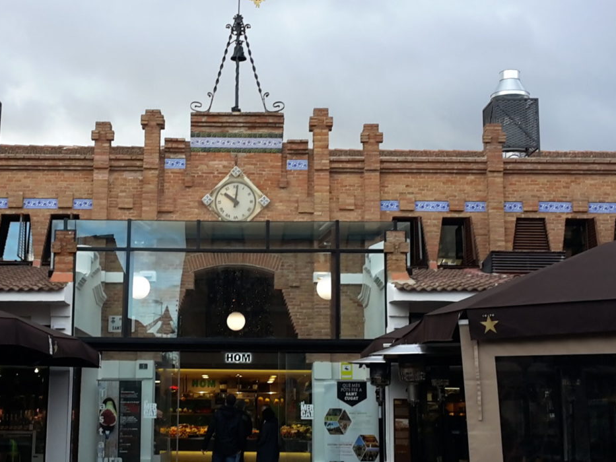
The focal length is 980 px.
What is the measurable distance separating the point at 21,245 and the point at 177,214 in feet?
10.4

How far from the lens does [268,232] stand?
15692mm

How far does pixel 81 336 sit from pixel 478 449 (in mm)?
9432

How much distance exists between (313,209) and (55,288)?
5918 mm

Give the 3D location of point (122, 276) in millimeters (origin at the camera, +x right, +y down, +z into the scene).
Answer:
(-2932, 715, 15322)

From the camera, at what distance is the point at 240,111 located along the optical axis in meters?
19.0

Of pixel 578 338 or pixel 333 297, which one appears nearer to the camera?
pixel 578 338

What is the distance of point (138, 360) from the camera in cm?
1488

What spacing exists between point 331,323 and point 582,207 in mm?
6789

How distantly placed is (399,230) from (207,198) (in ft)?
14.6

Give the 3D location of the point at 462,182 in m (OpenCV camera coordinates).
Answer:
(3.04, -0.96, 19.53)

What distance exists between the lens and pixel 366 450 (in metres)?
14.9

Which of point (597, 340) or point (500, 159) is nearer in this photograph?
point (597, 340)

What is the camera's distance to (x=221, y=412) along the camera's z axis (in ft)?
44.4

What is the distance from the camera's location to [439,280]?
15.9 m

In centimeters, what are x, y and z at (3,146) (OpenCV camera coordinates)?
(-685, -189, 2167)

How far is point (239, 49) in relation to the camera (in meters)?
19.9

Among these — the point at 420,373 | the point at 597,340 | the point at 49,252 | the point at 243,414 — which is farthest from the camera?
the point at 49,252

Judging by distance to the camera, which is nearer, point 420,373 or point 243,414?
point 420,373

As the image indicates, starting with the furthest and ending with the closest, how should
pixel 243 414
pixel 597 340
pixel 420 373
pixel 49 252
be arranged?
pixel 49 252, pixel 243 414, pixel 420 373, pixel 597 340

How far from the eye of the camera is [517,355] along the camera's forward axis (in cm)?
679

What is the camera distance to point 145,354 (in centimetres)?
1492

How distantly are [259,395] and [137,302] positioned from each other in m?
2.39
